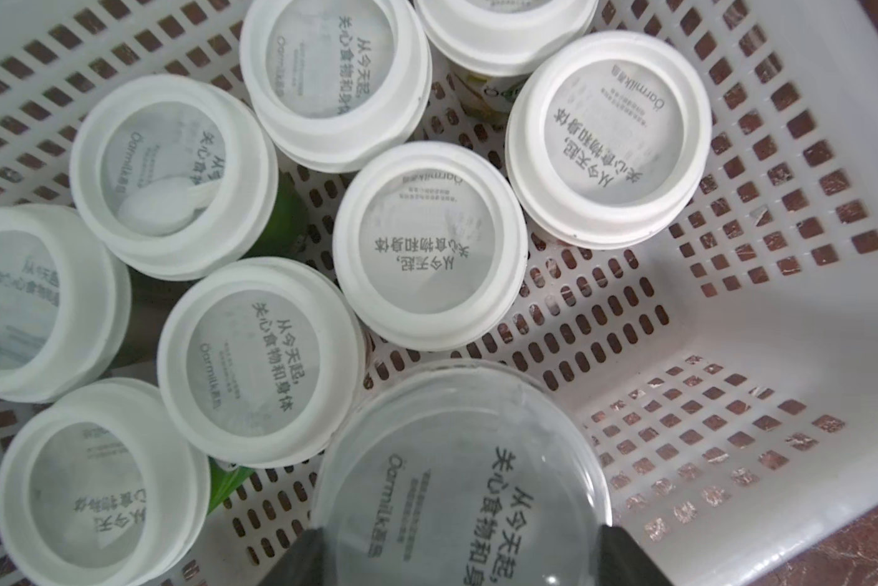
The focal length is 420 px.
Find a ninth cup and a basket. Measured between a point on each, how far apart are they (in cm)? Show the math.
Ninth cup: pixel (466, 484), depth ≈ 9.5 cm
Basket: pixel (834, 322), depth ≈ 15.2 cm
Difference across the image ≈ 13.8 cm
Depth difference = 15.2 − 9.5 = 5.7 cm
Distance = √(difference across the image² + depth difference²) = √(13.8² + 5.7²) = 14.9 cm
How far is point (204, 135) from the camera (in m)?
0.157
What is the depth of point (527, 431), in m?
0.096
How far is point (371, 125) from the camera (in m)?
0.150
